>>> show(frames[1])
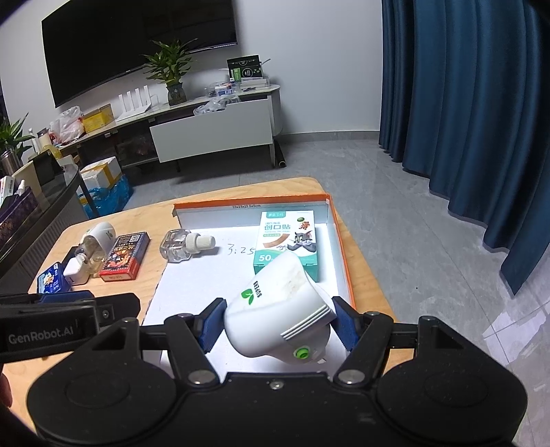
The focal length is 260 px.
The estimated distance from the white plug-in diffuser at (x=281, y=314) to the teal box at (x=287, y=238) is 0.196 m.
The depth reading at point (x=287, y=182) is 0.480 m.
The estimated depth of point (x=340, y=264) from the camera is 0.262 m.
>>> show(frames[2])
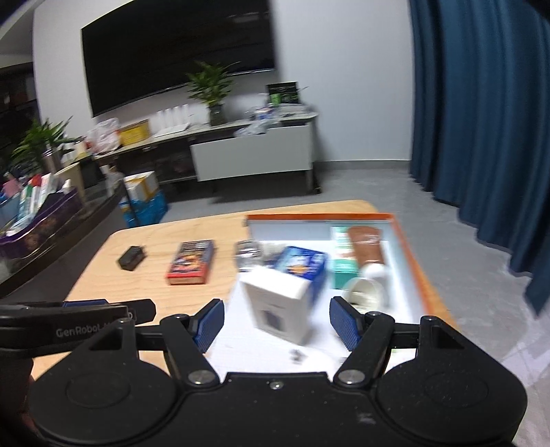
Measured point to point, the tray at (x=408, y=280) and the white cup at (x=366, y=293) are 0.084 m apart.
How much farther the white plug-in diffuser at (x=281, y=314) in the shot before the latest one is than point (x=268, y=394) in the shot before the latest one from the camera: 0.057 m.
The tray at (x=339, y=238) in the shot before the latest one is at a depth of 0.272 m.
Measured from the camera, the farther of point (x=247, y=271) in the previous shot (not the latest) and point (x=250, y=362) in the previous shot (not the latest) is point (x=247, y=271) in the previous shot (not the latest).
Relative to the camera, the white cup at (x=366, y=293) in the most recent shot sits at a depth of 0.232 m.
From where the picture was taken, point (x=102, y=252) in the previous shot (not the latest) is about 0.333 m away.
